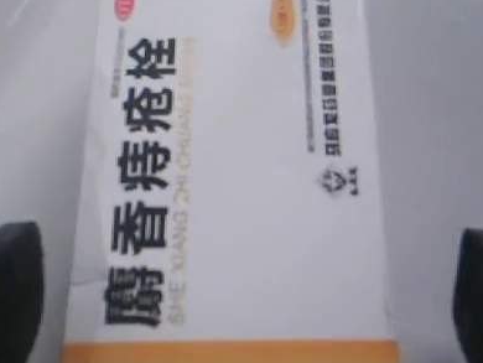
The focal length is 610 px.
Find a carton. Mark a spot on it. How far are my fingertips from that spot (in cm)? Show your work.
Where the fingertips would meet: at (258, 270), depth ≈ 12.0 cm
Carton: at (229, 197), depth ≈ 11.6 cm
Ahead = object depth - fingertip depth = 11.6 - 12.0 = -0.4 cm
Right of the fingertips ≈ -0.6 cm
Down from the fingertips ≈ -1.5 cm
Total distance = sqrt(ahead^2 + right^2 + down^2) = sqrt((-0.4)^2 + (-0.6)^2 + (-1.5)^2) = 1.7 cm
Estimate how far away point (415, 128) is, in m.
0.157
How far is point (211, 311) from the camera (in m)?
0.106
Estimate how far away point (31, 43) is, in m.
0.171
